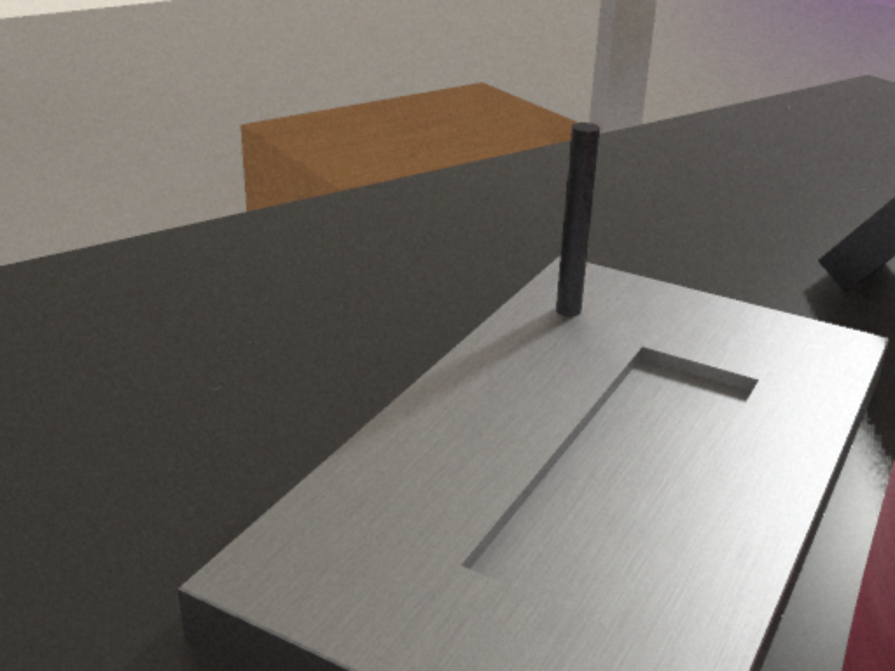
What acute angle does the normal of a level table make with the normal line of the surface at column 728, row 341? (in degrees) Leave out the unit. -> 0
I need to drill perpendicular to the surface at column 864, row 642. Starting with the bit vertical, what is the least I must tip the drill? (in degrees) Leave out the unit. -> 88
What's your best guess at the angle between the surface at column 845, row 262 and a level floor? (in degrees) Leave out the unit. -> 90
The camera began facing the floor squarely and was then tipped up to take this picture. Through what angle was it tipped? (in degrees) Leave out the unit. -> 61
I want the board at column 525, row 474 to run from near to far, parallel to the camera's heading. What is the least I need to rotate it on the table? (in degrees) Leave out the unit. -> 29
